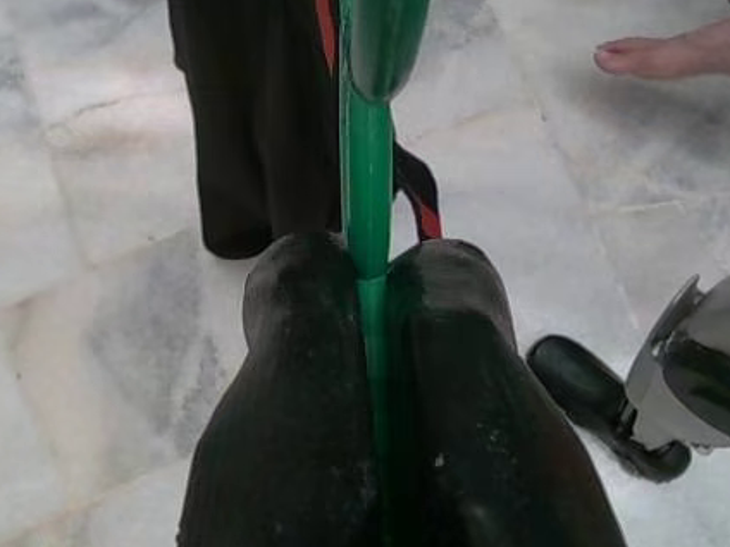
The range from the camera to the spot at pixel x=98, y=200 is 31.5 inches.
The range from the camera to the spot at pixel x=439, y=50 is 34.1 inches.
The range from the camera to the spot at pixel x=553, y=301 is 31.2 inches.
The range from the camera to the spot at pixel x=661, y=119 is 33.4 inches.
